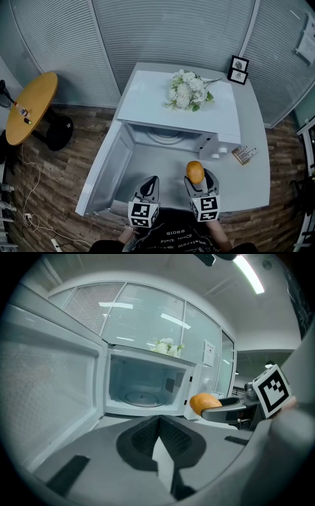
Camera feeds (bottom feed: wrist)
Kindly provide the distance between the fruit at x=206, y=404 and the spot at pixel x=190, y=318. 148.9 centimeters
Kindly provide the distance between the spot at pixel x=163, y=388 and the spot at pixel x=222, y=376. 180.1 centimeters
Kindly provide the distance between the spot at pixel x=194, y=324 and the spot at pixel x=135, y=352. 139.9 centimeters
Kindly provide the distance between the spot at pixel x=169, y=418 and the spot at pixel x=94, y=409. 20.9 centimeters
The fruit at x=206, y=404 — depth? 15.2 centimeters
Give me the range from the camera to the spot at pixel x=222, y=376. 145.5 centimeters
